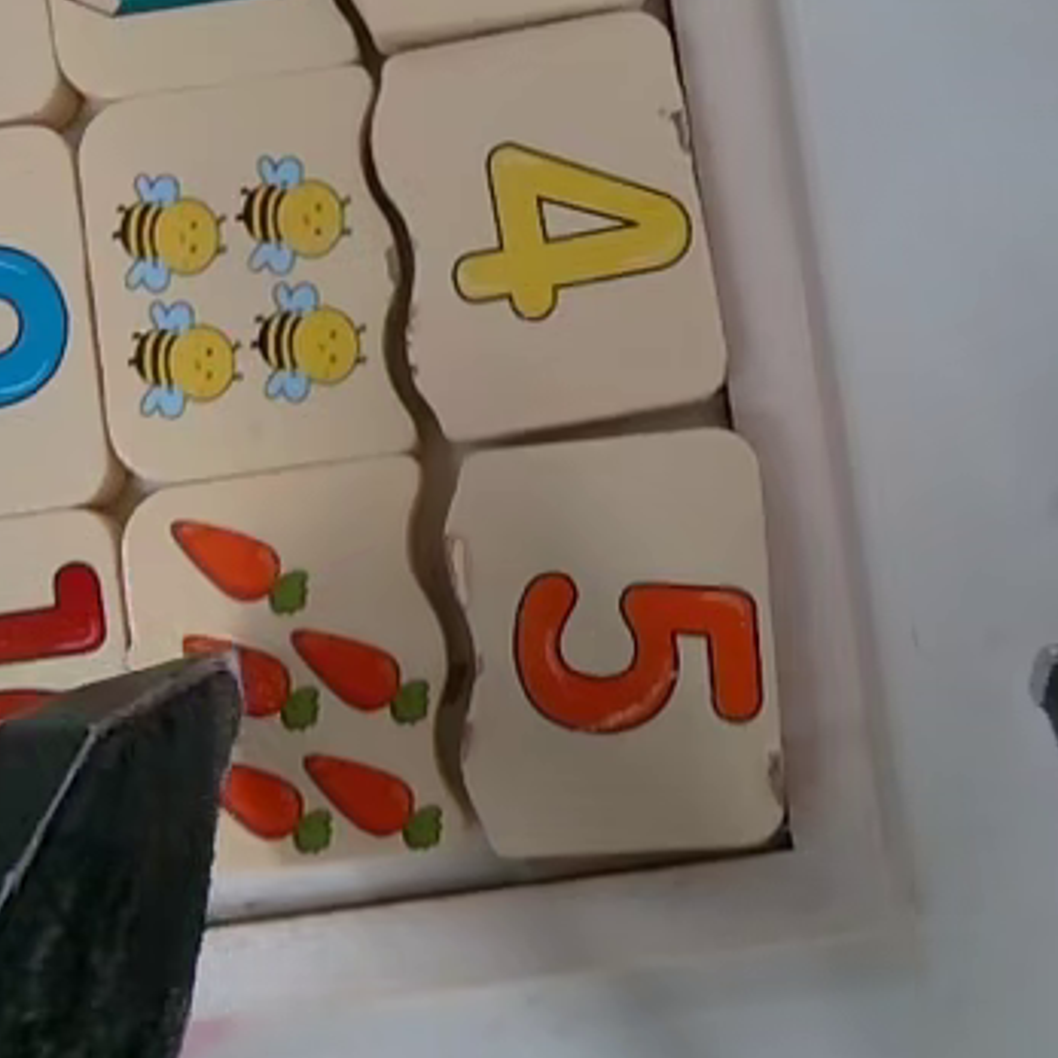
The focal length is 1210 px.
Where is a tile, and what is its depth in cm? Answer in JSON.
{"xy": [242, 242], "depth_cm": 10.9}
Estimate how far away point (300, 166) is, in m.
0.109
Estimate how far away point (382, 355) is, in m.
0.109
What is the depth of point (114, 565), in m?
0.110
